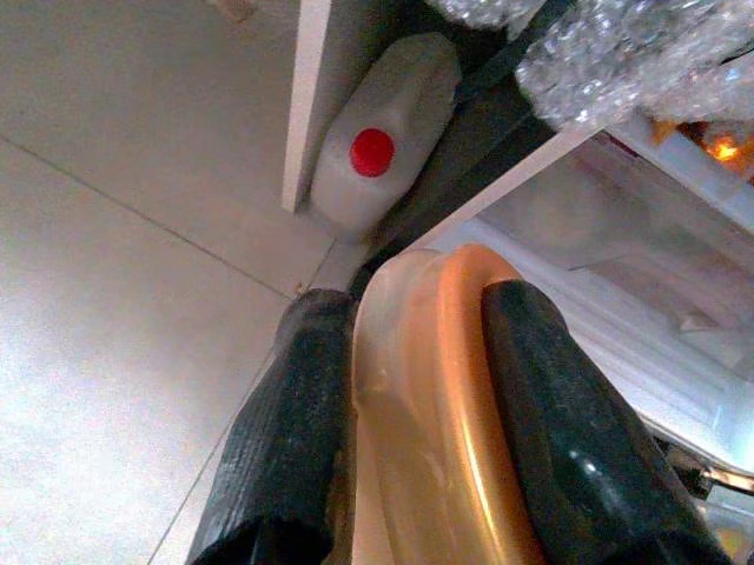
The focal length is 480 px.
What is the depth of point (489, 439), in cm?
6.3
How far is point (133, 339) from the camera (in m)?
0.602
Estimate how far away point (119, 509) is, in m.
0.572
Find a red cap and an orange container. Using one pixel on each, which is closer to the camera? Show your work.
Red cap: at (383, 134), depth ~ 45.0 cm
Orange container: at (430, 401), depth ~ 7.0 cm
Comparison: 7.0 < 45.0
Closer to the camera: orange container
